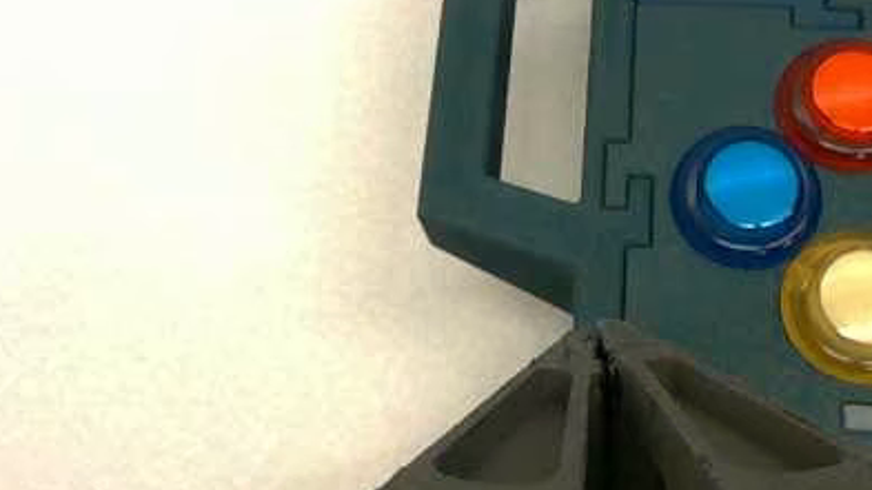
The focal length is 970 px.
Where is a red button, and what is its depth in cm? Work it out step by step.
Pixel: (844, 87)
Edges: (849, 41), (849, 169)
Size in the image = 169 - 41 = 128 px
True size ≈ 2.9 cm
Distance from the camera = focal length · true size / size in the image = 970 · 2.9 / 128 = 22.0 cm
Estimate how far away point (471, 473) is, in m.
0.090
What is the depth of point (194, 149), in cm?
32.0
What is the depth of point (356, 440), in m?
0.284
